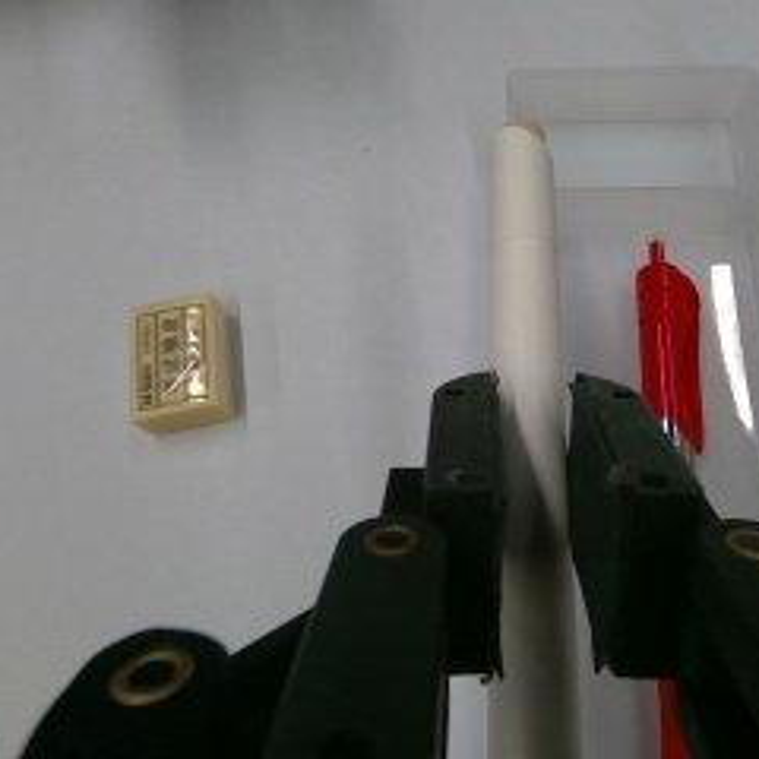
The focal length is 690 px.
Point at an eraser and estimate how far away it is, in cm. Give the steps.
Pixel: (178, 327)
Endpoints: (172, 300), (186, 429)
Size in pixels = √((186 − 172)² + (429 − 300)²) = 130 px
Actual size ≈ 3.4 cm
Depth = focal length × actual size / size in pixels = 690 × 3.4 / 130 = 18.0 cm
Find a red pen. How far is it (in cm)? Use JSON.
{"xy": [668, 292], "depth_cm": 17.9}
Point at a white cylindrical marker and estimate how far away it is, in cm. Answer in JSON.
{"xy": [532, 697], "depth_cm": 8.2}
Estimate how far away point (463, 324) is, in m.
0.190
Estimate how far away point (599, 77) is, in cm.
21.7
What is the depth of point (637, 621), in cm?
7.0
